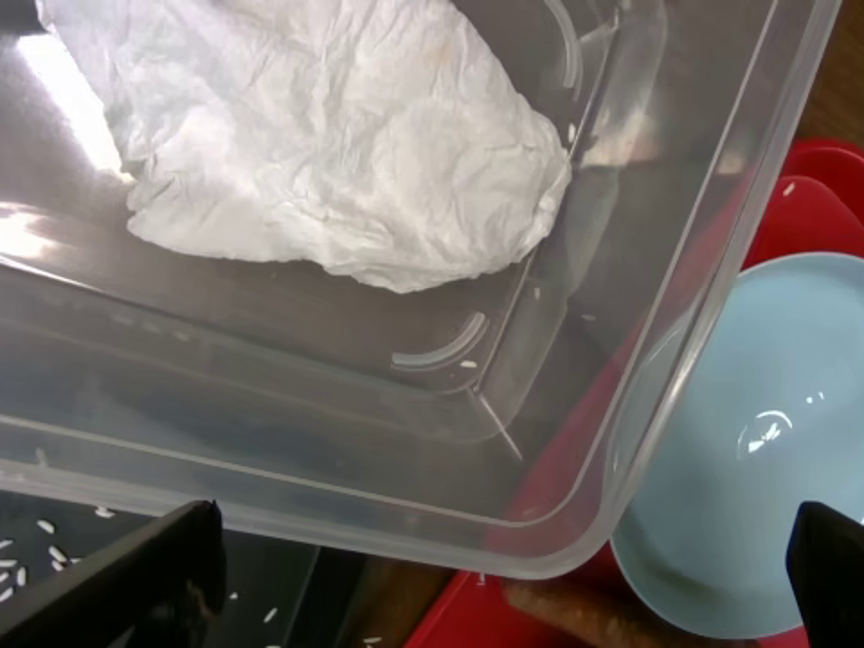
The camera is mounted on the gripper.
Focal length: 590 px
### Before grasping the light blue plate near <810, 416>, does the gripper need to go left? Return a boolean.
False

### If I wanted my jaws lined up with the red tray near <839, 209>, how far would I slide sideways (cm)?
right 15.2

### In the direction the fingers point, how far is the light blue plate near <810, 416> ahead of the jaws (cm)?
16.5

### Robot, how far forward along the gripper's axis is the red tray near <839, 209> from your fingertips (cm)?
19.5

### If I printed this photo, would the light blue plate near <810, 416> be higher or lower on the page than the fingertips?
Higher

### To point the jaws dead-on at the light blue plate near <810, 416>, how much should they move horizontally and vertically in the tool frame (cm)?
right 14.6, down 9.2

